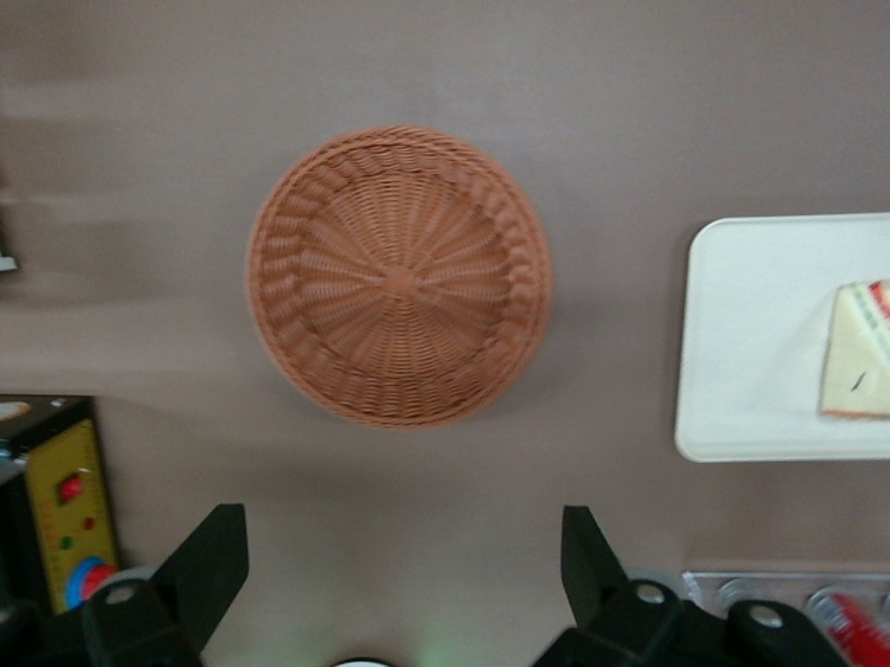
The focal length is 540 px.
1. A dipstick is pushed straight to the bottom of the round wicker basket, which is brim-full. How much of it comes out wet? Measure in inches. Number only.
1.8
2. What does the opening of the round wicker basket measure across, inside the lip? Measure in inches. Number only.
10.8
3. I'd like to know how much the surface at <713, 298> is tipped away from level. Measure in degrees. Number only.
1
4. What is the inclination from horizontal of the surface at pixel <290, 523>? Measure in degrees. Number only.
0
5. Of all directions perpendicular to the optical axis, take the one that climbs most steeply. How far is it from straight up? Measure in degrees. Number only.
76
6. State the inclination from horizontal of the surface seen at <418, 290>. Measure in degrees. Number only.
2
